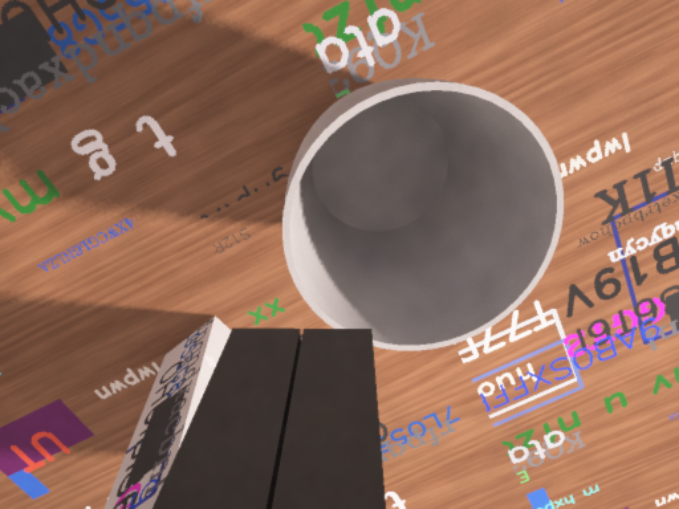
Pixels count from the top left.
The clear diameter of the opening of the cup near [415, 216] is 8 cm.
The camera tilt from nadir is 24 degrees.
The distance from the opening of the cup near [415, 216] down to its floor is 8 cm.
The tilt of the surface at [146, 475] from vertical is 0 degrees.
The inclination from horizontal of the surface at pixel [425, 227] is 77 degrees.
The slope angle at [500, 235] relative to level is 86 degrees.
